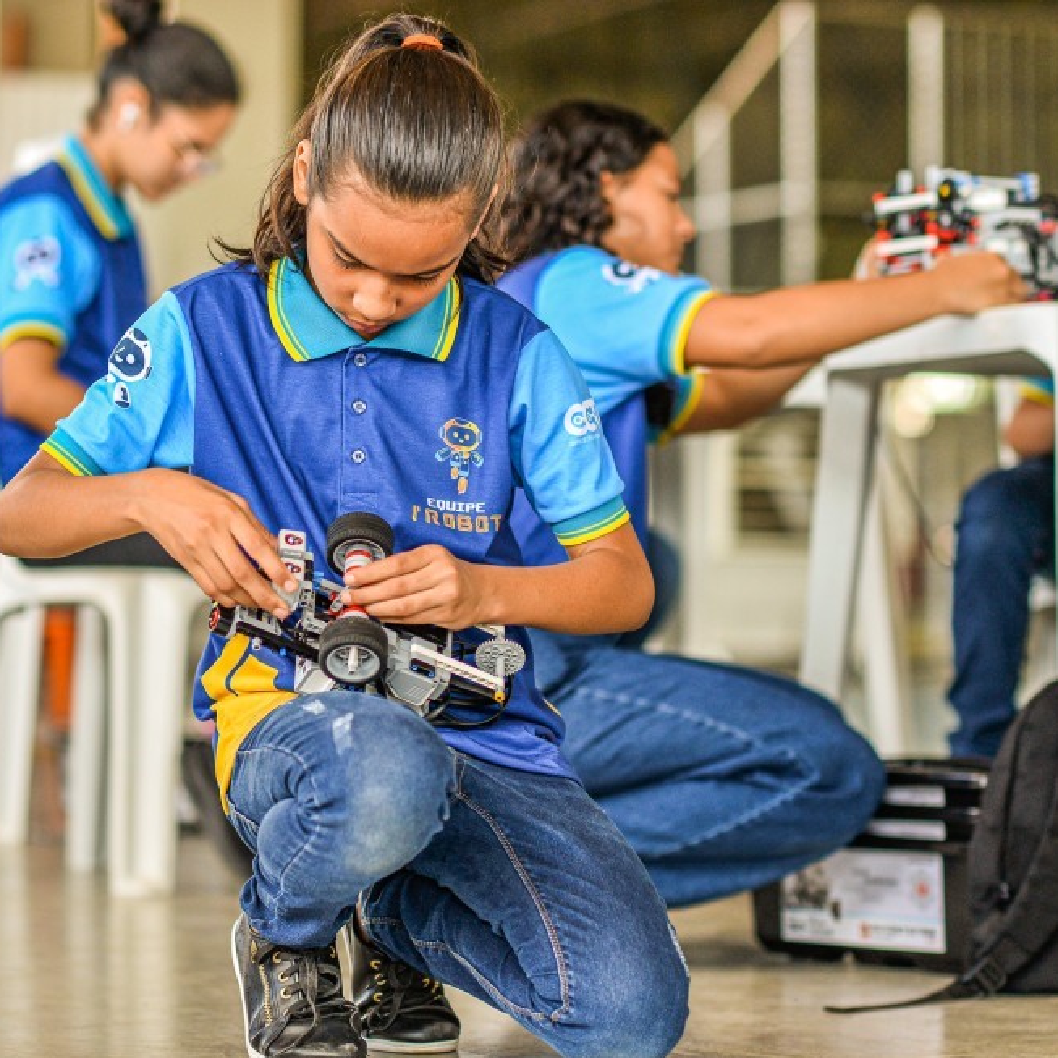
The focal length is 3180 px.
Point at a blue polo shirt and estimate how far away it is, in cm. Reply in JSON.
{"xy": [358, 448], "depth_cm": 260.6}
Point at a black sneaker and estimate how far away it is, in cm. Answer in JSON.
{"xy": [293, 1005], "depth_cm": 257.9}
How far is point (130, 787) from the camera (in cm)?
397.4
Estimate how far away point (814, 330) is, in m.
3.18
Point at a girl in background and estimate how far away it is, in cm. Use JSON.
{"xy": [646, 389], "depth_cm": 327.0}
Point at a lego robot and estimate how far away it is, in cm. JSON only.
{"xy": [372, 641], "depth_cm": 246.4}
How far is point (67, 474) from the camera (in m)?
2.57
